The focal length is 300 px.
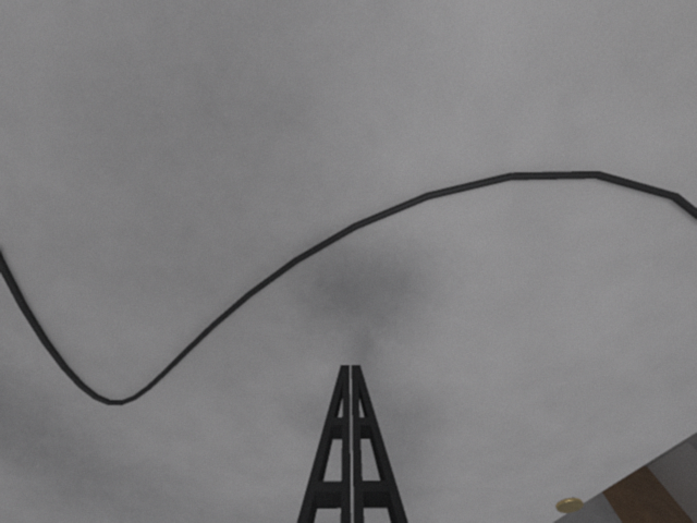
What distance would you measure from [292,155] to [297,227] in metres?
0.03

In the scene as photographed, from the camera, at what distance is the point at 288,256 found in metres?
0.14

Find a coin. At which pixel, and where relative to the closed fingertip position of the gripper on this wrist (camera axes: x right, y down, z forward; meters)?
(570, 505), offset (0.182, 0.164, 0.144)

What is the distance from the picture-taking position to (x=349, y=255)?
0.14 metres

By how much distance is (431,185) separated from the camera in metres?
0.12

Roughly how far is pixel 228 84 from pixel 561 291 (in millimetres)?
175

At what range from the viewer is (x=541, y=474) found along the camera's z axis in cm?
22.7

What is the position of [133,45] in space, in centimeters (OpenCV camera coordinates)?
(-7.3, -7.4, 10.1)

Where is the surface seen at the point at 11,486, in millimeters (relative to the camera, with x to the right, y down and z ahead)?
(-261, 174, 230)

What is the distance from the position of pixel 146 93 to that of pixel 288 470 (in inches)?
9.73

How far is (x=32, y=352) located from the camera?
0.544 feet

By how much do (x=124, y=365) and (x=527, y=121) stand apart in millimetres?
235

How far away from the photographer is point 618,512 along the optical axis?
1.64m

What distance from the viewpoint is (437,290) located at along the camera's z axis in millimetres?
148

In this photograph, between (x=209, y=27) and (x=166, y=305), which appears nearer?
(x=209, y=27)

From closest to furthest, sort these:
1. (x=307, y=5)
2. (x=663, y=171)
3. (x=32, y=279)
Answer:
(x=307, y=5)
(x=663, y=171)
(x=32, y=279)

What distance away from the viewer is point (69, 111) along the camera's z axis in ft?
0.36
